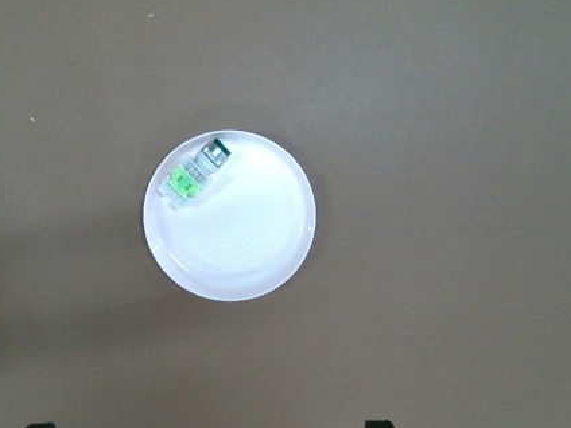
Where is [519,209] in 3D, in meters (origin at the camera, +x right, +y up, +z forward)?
(0.255, 0.004, 0.591)

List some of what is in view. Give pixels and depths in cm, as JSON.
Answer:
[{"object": "round pink plate", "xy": [249, 240], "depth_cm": 57.2}]

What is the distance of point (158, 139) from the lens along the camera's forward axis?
1.827 feet

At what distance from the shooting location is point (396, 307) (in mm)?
596

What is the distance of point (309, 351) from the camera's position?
1.956 ft

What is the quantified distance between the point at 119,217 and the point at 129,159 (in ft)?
0.21

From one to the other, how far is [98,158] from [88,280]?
0.453 feet

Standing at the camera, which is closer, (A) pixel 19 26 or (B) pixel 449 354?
(A) pixel 19 26

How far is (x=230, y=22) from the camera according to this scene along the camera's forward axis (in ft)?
1.80

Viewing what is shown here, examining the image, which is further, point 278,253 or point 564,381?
point 564,381

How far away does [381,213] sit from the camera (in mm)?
582

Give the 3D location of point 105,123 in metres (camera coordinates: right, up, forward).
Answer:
(-0.193, 0.097, 0.551)

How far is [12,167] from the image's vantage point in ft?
1.80

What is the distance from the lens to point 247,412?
0.60m

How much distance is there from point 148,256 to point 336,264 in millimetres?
209

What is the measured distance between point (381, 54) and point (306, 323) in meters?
0.30

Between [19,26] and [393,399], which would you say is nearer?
[19,26]

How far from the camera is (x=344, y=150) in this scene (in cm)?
57.1
